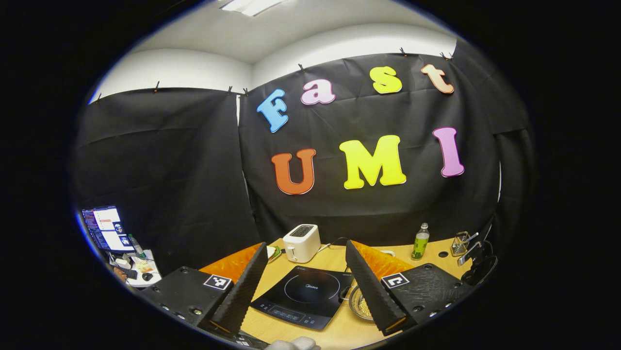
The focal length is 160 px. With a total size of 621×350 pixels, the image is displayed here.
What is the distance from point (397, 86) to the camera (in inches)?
24.86

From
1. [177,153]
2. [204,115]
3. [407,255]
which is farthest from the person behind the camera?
[204,115]

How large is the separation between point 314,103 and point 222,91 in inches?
33.21

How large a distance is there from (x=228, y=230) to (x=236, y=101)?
121.5 cm

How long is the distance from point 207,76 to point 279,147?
1223 millimetres

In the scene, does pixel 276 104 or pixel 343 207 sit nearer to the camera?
pixel 343 207

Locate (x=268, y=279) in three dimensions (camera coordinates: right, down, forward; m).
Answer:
(-0.184, 0.510, 0.528)

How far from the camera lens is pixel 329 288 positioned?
40.7cm

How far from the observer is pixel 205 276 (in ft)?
0.206

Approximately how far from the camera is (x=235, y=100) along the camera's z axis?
3.605 ft

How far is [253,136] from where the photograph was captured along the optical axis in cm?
109.3

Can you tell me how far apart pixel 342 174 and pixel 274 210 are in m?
0.539

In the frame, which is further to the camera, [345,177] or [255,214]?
[255,214]

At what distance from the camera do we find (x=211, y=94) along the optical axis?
894mm

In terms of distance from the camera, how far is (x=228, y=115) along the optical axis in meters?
1.039

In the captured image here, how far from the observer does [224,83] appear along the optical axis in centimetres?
113.2

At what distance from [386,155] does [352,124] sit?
0.266 m

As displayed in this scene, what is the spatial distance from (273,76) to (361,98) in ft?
3.381

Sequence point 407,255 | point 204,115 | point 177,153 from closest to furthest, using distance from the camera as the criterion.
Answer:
point 407,255 → point 177,153 → point 204,115

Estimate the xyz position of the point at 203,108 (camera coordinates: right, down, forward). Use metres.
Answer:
(-0.795, -0.585, 0.850)

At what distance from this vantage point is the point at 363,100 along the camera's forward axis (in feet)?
2.421

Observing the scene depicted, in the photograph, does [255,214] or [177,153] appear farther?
[255,214]

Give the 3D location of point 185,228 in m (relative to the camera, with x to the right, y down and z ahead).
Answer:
(-0.782, 0.367, 0.692)
